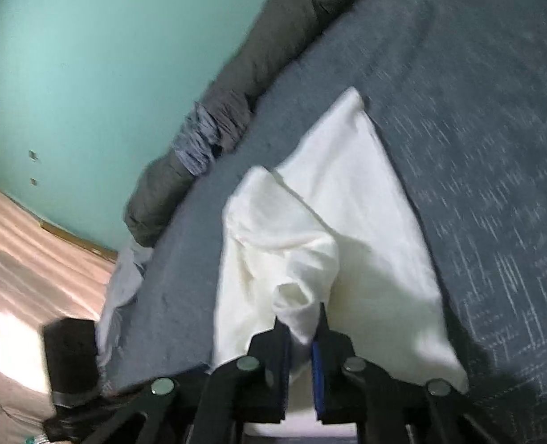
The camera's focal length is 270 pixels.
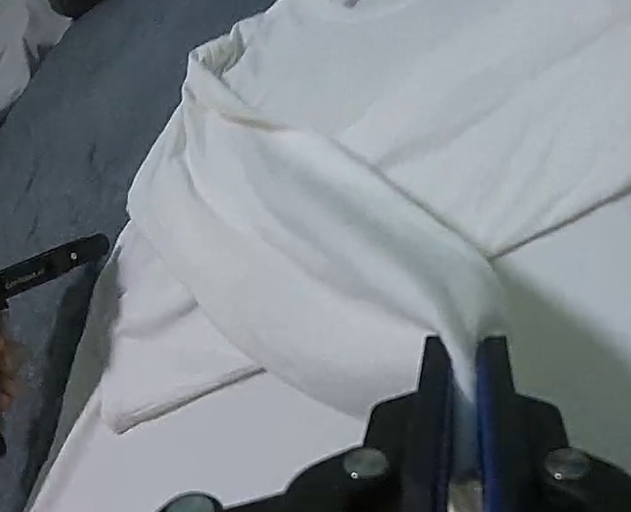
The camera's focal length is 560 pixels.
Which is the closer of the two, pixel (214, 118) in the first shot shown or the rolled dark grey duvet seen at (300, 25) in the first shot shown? The rolled dark grey duvet seen at (300, 25) in the first shot shown.
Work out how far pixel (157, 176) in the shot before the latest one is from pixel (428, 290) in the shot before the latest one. 1246 mm.
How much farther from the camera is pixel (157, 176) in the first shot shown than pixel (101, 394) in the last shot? 791 mm.
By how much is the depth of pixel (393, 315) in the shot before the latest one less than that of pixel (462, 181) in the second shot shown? 146 mm.
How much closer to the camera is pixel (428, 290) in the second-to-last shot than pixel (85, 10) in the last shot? 1064 mm.
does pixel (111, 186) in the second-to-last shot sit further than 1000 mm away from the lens Yep.
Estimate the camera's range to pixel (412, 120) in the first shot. 222 mm.
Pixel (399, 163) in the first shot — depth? 215 mm.
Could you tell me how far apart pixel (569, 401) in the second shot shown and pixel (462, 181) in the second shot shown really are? 131 mm.
